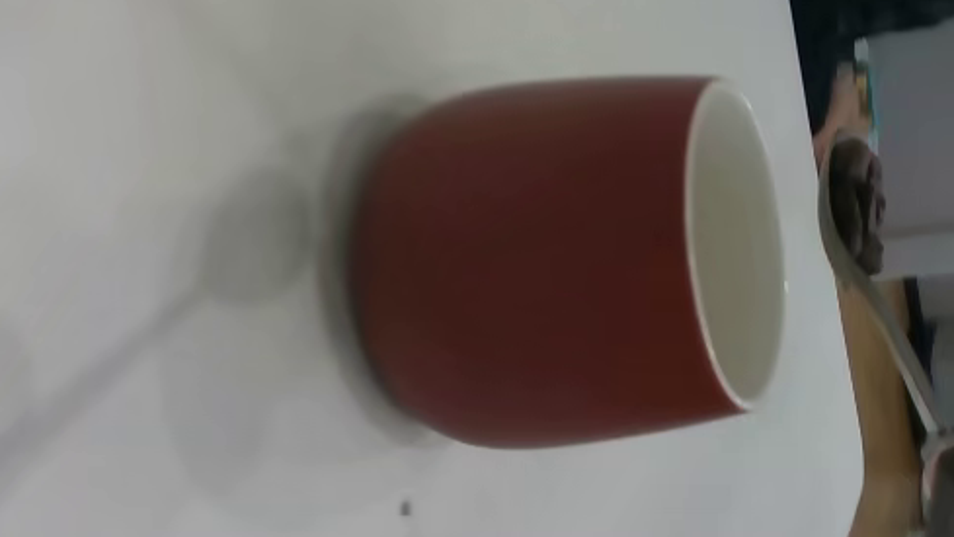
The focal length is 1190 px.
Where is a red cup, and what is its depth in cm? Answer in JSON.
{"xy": [568, 241], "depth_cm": 25.9}
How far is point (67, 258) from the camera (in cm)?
21.7
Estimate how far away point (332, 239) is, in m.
0.288
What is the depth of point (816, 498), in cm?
71.7
